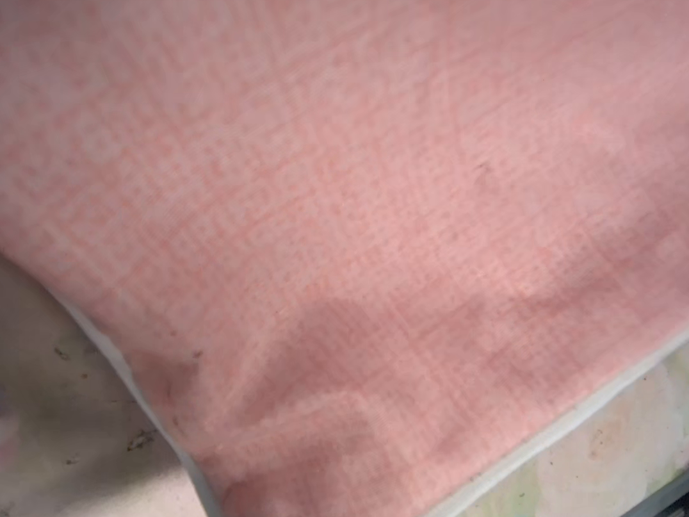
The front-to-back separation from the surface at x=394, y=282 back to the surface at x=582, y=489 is 4.1 inches.
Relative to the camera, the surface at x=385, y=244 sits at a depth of 3.8 inches.
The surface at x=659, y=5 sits 4.5 inches from the camera.
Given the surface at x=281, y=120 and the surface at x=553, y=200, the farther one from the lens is the surface at x=553, y=200.
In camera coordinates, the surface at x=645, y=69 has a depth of 4.7 inches.
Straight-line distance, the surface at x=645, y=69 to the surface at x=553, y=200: 1.4 inches.
